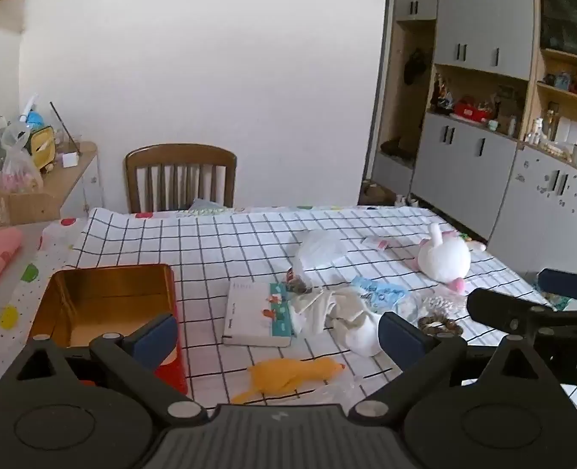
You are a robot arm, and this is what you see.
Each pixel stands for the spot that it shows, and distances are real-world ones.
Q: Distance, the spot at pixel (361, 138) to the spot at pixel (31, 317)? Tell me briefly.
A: Approximately 1.54 m.
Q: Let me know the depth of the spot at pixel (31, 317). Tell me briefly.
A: Somewhere near 0.35 m.
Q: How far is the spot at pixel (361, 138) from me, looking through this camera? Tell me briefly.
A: The camera is 1.55 m from the spot at pixel (361, 138).
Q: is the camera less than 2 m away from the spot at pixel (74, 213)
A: yes
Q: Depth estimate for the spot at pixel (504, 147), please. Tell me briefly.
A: Around 1.87 m.
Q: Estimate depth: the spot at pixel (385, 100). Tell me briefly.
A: It's roughly 3.07 m from the lens.
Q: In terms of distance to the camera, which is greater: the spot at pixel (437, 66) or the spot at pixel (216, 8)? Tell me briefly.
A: I'd go with the spot at pixel (437, 66).
